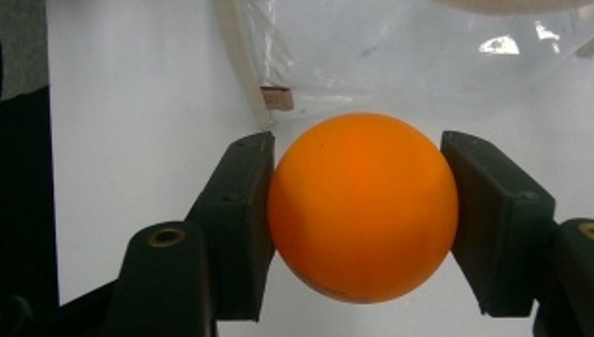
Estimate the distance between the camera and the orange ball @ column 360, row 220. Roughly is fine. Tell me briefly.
8 centimeters or so.
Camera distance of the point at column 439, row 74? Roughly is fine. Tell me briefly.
It's 28 centimeters away.
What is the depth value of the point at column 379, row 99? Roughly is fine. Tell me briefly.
It's about 29 centimeters away.
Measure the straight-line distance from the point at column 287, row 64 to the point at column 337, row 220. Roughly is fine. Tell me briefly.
Estimated: 24 centimeters.
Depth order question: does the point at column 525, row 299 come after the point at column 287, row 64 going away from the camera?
no
